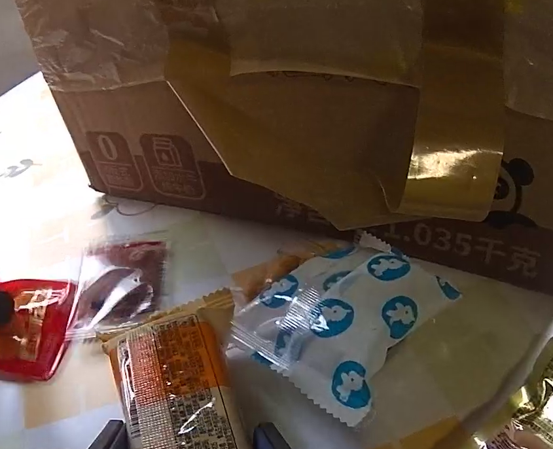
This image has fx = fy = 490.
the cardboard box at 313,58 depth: 20cm
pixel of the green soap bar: not visible
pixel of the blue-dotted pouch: 345,320
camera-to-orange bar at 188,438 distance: 12cm
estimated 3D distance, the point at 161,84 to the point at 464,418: 21cm
